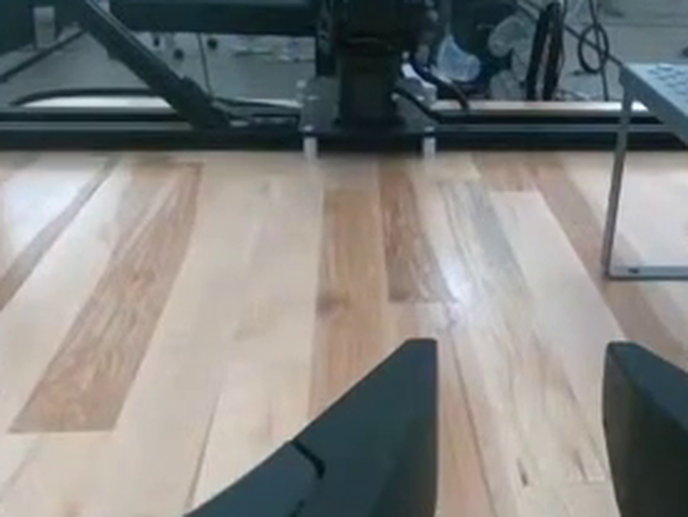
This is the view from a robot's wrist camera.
[INFO] measured depth of the spot at <574, 200> (centimetres): 60.2
[INFO] the spot at <331, 190> depth value (centimetres): 62.2
[INFO] nearest to cam (the spot at <197, 267>|the spot at <26, 165>): spot at <197, 267>
[INFO] distance from the spot at <331, 190> to the spot at <197, 267> (centimetres): 15.1
[INFO] viewer distance to the spot at <517, 150> (centimetres): 73.2
[INFO] more remote of the spot at <599, 135> and the spot at <249, 326>: spot at <599, 135>
